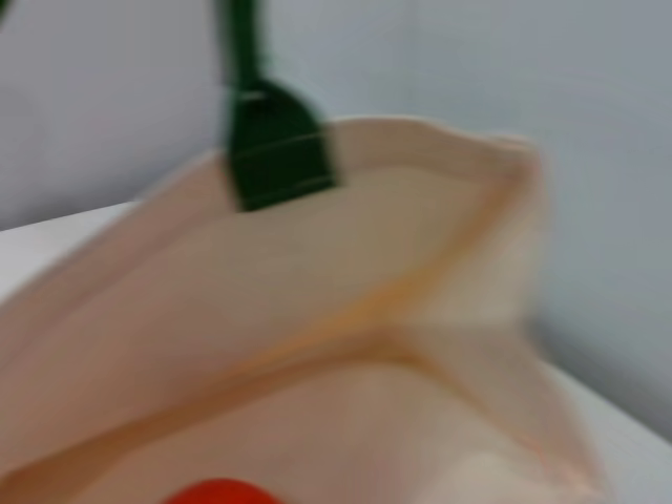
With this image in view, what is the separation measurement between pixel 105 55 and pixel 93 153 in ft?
0.385

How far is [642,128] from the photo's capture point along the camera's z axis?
425 mm

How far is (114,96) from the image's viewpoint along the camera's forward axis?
0.760 metres

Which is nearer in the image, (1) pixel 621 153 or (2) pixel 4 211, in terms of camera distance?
(1) pixel 621 153

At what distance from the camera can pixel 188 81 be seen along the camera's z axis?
801mm

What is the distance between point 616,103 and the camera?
0.438 m

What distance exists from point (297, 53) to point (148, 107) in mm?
196

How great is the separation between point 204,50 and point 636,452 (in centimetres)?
65.5

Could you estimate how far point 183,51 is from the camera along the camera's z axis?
0.782m

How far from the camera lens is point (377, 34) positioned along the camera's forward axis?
630 mm

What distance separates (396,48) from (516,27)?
144 millimetres

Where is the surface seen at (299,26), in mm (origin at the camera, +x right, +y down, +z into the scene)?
(-50, -264, 744)

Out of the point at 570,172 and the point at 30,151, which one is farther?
the point at 30,151

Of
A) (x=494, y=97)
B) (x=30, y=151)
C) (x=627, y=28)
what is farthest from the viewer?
(x=30, y=151)

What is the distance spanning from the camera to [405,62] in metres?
0.632

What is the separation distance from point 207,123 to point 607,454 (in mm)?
633

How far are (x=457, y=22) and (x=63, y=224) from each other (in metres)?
0.486

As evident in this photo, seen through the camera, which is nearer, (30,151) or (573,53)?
(573,53)

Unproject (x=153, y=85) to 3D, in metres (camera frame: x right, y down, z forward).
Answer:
(-0.230, -0.205, 0.780)

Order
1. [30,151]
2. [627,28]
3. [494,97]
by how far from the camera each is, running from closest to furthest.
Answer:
[627,28]
[494,97]
[30,151]

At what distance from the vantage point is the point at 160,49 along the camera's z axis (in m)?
0.768

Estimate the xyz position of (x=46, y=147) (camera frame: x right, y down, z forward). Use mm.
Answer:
(-339, -121, 734)

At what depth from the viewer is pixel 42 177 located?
0.745 m
